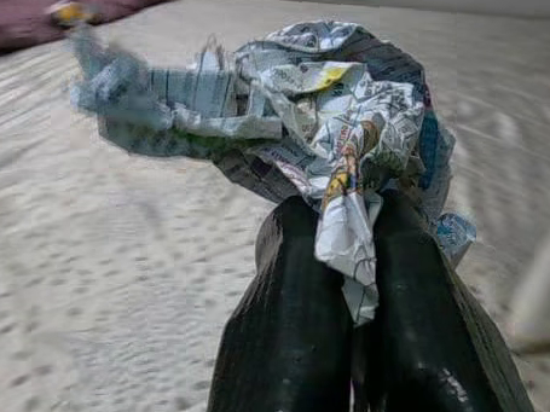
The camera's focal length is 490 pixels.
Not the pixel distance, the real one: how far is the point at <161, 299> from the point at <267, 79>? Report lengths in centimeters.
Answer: around 23.4 cm
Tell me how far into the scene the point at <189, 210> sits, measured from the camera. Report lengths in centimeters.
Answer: around 39.6 cm
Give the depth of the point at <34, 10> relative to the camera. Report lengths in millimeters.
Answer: around 939 mm
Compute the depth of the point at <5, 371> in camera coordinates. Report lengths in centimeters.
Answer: around 26.3 cm
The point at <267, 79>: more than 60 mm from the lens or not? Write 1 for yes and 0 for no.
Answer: 1
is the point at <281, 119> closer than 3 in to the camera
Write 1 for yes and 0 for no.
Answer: 0
